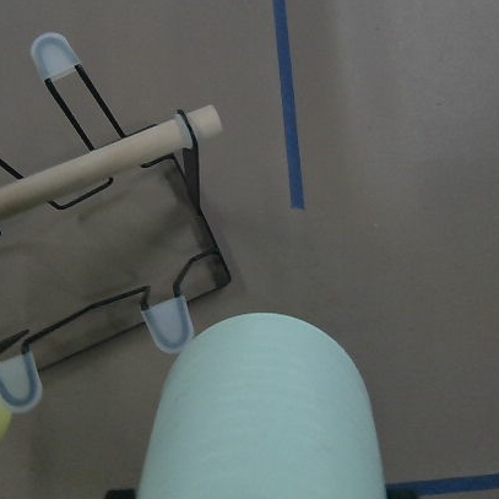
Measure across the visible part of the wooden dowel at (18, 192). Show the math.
Actual span ≈ 1.2 cm
Opposite edges: (14, 183), (25, 210)
Span in pixels = √((25 - 14)² + (210 - 183)²) = 29 px
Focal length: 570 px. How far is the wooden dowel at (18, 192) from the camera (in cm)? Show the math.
Distance from the camera = focal length × actual span / span in pixels = 570 × 1.2 / 29 = 23.6 cm
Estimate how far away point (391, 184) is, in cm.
43.8
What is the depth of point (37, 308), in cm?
40.7
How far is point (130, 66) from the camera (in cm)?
44.6
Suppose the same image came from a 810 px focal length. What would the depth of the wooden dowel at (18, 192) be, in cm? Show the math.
Distance from the camera = focal length × actual span / span in pixels = 810 × 1.2 / 29 = 33.5 cm
